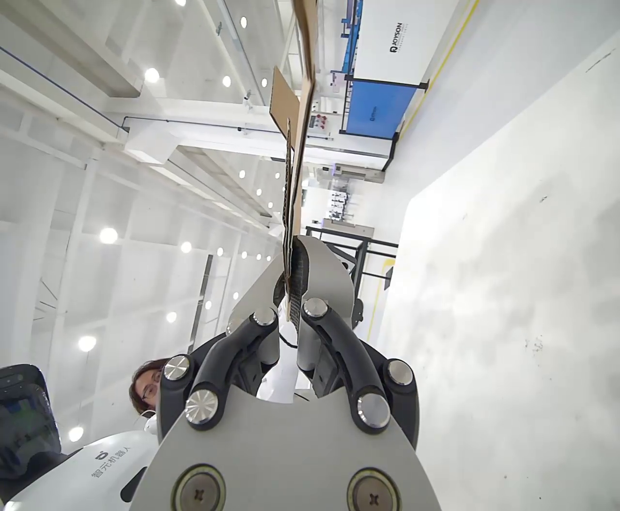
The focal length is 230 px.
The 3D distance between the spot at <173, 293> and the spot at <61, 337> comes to 175.4 cm.
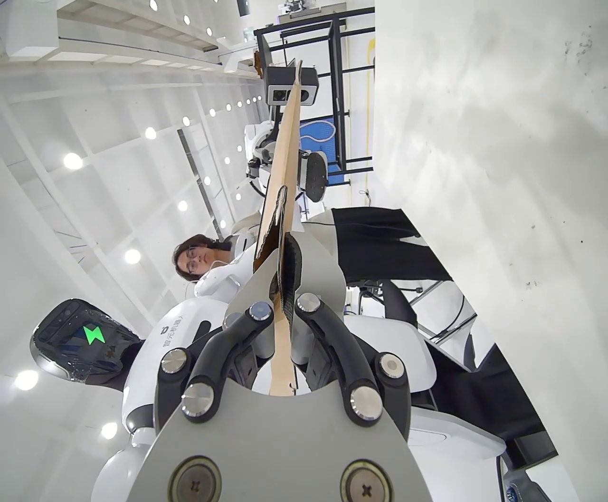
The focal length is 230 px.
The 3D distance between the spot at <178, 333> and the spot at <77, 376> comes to 26.2 cm.
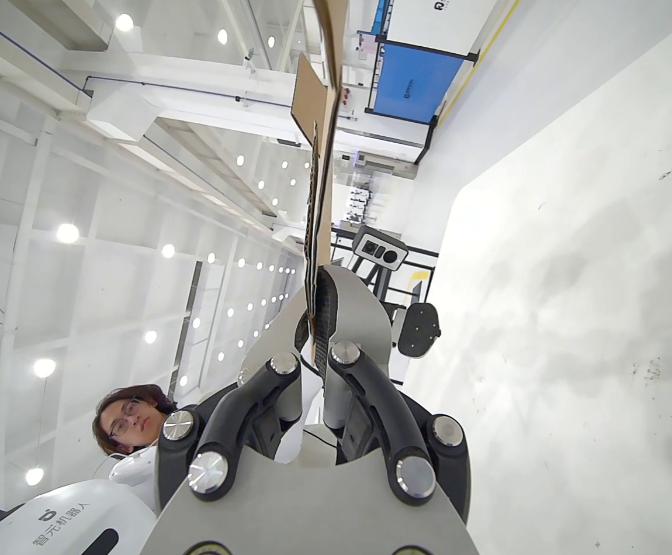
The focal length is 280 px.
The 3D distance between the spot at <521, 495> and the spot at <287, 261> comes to 713.9 cm.
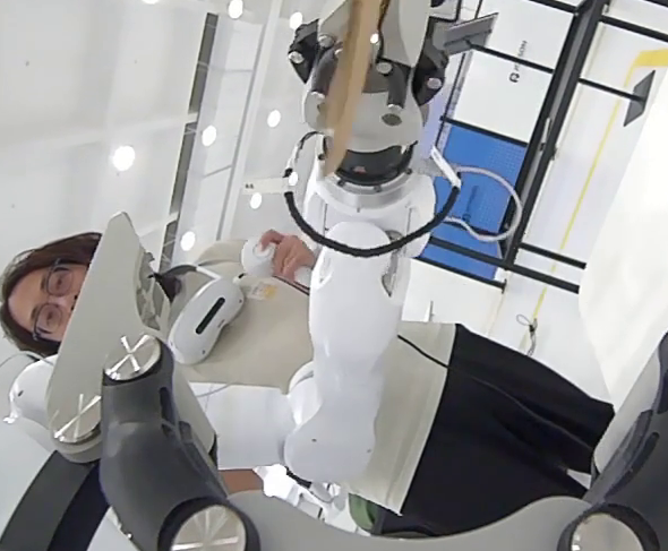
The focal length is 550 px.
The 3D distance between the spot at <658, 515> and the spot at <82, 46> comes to 458.6 cm.
